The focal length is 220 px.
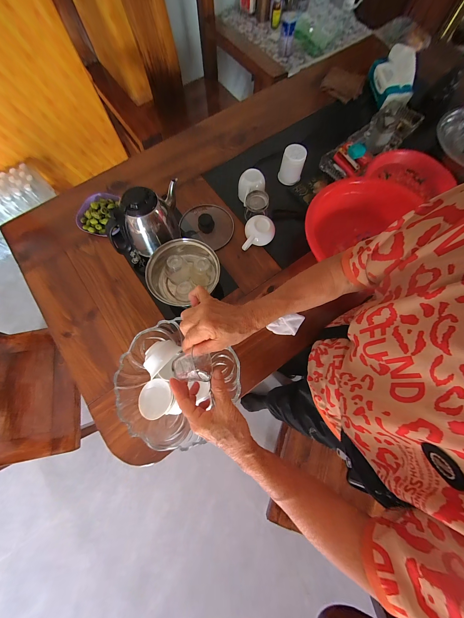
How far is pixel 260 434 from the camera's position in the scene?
107.7 cm

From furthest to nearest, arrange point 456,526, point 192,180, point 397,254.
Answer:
point 192,180
point 397,254
point 456,526

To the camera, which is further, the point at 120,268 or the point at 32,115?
the point at 32,115

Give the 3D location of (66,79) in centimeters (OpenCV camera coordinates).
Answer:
(-76.6, -106.4, 100.3)

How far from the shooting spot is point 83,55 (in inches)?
33.73

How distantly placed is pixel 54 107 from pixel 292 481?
66.99 inches

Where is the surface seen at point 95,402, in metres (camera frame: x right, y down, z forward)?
(-0.309, 0.212, 0.490)

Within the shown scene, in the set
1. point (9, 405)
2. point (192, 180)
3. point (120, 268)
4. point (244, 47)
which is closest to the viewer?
point (120, 268)

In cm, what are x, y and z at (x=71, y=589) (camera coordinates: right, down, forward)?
(-69.4, 121.3, 93.5)

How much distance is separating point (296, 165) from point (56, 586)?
6.218 ft

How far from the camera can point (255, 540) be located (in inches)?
39.13

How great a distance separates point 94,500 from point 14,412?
607mm

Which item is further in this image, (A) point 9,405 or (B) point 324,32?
(B) point 324,32

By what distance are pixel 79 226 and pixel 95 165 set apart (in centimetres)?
105.9

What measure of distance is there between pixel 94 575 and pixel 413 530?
1431 mm

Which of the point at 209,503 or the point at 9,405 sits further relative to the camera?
the point at 209,503

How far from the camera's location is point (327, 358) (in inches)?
16.72

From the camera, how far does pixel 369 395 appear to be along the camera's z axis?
277 millimetres

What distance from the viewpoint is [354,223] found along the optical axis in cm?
58.3

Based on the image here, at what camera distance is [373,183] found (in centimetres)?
55.5

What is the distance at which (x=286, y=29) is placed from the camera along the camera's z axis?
3.298 feet

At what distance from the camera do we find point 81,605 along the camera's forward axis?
36.05 inches

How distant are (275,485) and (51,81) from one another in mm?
1683
